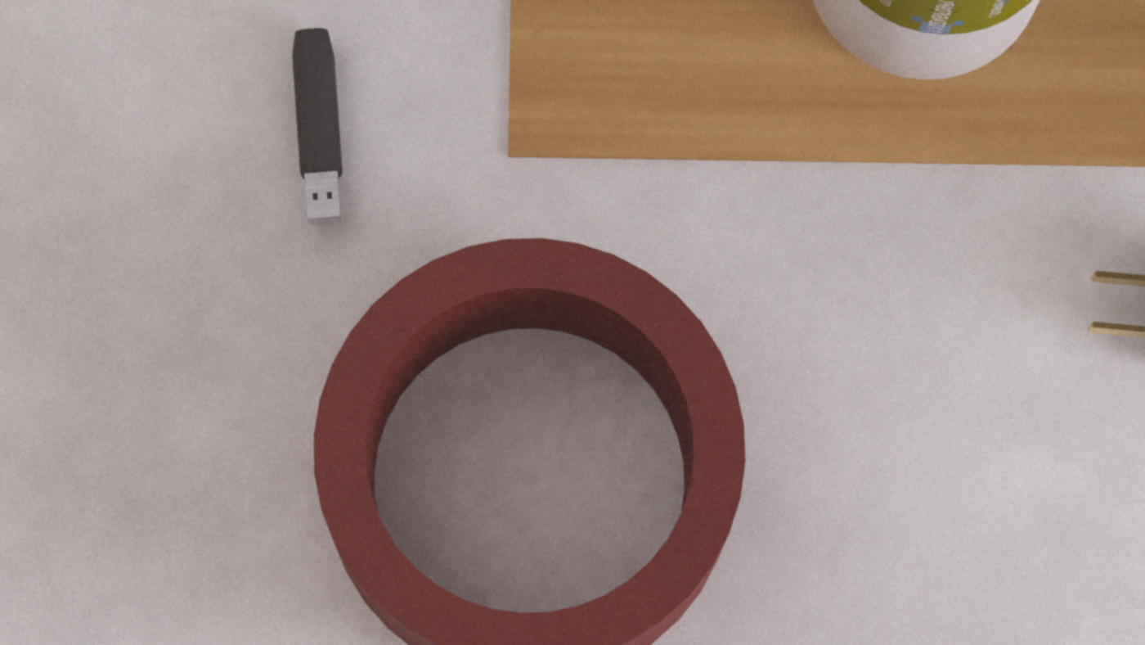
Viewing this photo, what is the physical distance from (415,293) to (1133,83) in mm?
195

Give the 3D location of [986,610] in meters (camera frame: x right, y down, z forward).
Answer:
(0.101, 0.070, 0.813)

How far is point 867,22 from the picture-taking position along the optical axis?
2.658 ft

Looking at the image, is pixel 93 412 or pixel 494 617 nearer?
pixel 494 617

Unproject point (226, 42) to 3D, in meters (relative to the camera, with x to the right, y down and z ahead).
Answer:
(-0.087, -0.070, 0.839)

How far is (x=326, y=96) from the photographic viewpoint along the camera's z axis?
2.706 feet

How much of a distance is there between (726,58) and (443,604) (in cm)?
16.6

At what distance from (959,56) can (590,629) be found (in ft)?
0.567

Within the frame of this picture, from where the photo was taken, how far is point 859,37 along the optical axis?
0.824 metres

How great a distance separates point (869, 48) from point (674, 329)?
9.9 centimetres

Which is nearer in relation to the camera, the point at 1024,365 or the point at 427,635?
the point at 427,635

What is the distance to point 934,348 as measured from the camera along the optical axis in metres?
0.826

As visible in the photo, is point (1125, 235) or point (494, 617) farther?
point (1125, 235)

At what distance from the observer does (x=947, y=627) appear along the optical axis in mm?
812

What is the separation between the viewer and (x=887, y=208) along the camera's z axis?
2.733 feet

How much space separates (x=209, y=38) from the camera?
0.839m

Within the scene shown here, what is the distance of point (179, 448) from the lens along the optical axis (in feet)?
2.685
